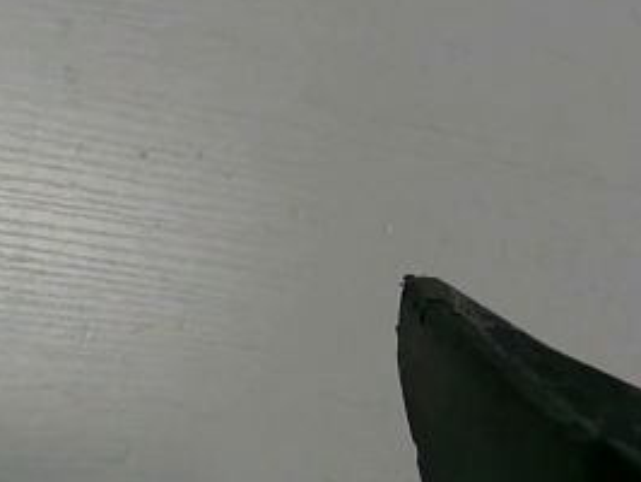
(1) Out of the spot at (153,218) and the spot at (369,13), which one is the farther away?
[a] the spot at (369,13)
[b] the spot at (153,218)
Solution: [a]
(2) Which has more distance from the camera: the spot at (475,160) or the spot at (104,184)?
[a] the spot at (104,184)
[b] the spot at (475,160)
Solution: [b]
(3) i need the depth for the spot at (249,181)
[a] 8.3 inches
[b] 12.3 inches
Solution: [b]
